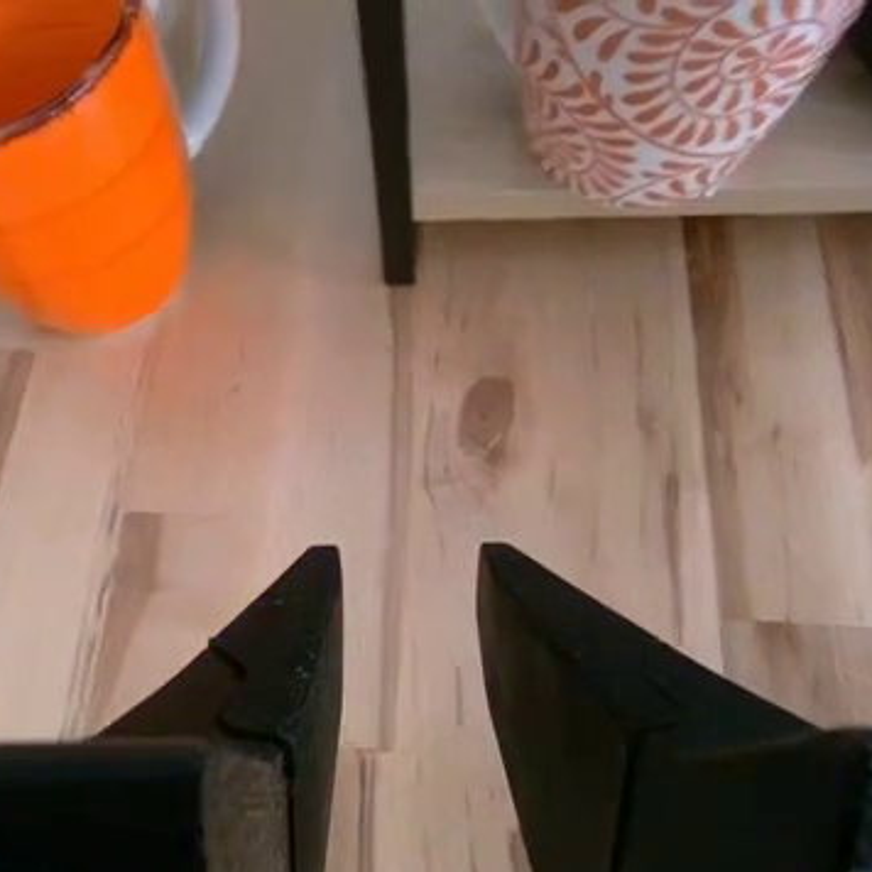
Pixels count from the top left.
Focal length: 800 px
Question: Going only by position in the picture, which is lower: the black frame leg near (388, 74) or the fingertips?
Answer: The fingertips are lower in the picture.

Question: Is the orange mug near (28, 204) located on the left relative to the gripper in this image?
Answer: yes

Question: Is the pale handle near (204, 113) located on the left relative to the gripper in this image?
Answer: yes

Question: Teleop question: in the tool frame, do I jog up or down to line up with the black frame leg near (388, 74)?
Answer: Shift up.

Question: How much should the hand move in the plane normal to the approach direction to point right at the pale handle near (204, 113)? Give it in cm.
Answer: Move the gripper 5.2 centimeters left and 6.5 centimeters up.

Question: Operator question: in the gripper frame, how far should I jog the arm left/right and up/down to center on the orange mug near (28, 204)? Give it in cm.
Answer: The sideways and vertical offset from the gripper's axis to the orange mug near (28, 204) is 8.7 centimeters left and 4.3 centimeters up.

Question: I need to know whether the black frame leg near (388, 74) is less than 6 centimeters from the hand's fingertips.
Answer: no

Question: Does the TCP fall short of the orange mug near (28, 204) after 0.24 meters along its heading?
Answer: no

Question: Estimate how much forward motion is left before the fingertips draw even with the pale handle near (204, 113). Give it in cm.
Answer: Around 16.5 centimeters to go.

